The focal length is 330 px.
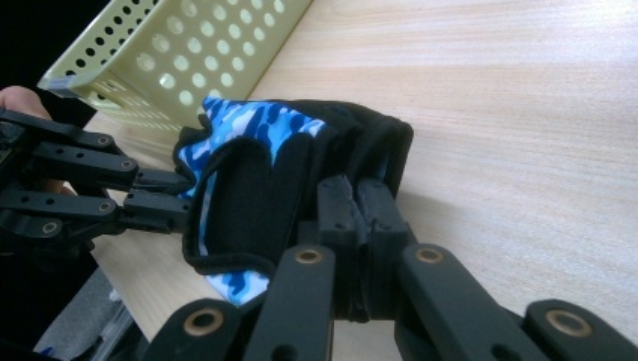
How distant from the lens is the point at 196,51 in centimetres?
21.1

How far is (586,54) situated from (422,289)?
12.7cm

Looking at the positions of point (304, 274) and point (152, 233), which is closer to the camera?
point (304, 274)

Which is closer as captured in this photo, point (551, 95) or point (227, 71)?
point (551, 95)

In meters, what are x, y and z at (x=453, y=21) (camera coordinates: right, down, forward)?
(0.072, -0.085, 0.173)

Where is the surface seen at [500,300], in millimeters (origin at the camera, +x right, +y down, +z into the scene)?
(56, 37, 100)

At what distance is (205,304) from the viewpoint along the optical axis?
56mm

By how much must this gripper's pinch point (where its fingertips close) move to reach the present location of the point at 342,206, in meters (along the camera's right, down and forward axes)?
(-0.003, 0.000, -0.030)

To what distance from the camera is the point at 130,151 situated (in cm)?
32.1

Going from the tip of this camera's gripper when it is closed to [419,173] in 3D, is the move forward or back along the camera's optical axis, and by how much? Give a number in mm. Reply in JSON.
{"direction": "forward", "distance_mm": 25}

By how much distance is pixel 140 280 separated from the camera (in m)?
0.204

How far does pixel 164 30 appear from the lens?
0.193 metres

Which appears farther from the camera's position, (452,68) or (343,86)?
(343,86)

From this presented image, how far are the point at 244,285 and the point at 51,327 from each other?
6.357 feet

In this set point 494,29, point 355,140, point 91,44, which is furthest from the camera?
point 91,44

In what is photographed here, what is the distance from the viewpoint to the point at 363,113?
110 millimetres

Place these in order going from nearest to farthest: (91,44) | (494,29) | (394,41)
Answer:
(494,29) → (394,41) → (91,44)

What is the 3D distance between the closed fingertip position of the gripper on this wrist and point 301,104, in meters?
0.037

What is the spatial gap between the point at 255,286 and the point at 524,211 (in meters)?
0.090

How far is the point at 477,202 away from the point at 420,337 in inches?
2.79

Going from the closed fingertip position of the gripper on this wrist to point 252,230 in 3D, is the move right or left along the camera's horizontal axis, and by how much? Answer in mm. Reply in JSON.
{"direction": "left", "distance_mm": 29}

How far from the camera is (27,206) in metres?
0.148

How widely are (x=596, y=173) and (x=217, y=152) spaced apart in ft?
0.428

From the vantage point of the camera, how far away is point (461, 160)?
0.428ft

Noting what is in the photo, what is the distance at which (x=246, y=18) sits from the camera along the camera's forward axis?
9.17 inches

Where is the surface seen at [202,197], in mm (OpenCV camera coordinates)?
(-43, 6, 121)

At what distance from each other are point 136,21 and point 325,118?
1.165 ft
